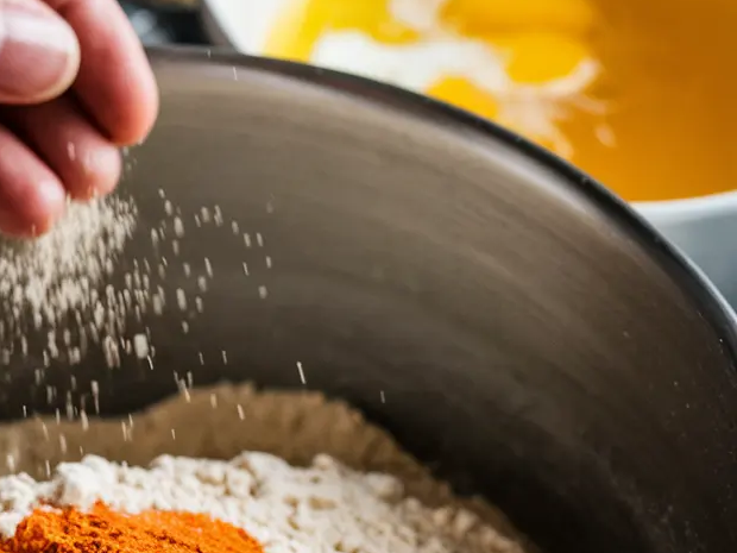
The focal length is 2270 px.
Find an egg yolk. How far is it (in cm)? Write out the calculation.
Location: (521, 7)
Opposite edges: (448, 6), (592, 8)
Apparent size = sqrt((592 - 448)^2 + (8 - 6)^2) = 144 px
True size: about 3.8 cm
Distance = focal length * true size / apparent size = 2270 * 3.8 / 144 = 59.9 cm
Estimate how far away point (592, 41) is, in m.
0.594
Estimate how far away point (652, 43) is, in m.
0.592
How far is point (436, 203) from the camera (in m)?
0.472
